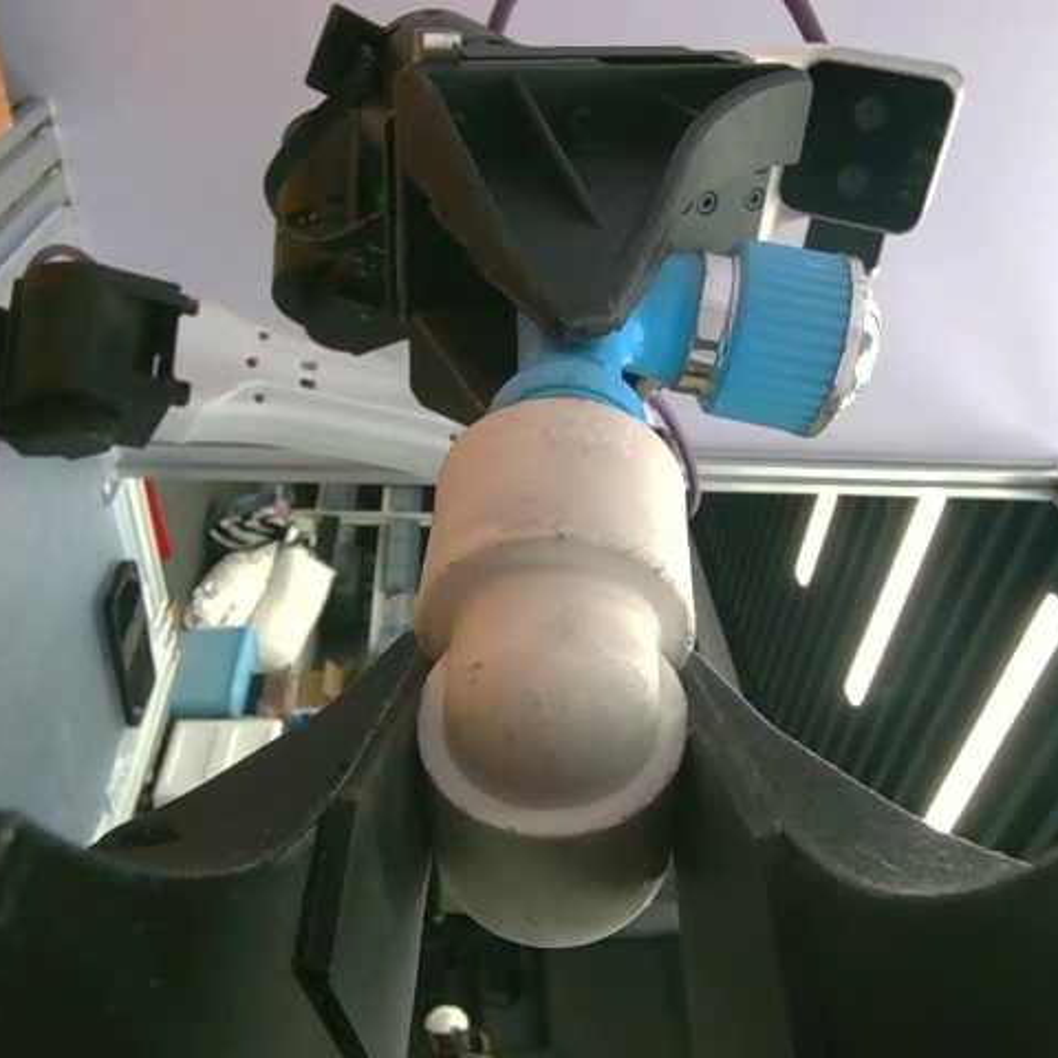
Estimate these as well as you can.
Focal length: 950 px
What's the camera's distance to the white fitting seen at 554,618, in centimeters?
I'd say 10.9 cm.
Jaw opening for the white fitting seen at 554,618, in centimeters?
I'd estimate 2.9 cm.
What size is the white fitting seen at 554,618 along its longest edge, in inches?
I make the white fitting seen at 554,618 about 2.7 in.
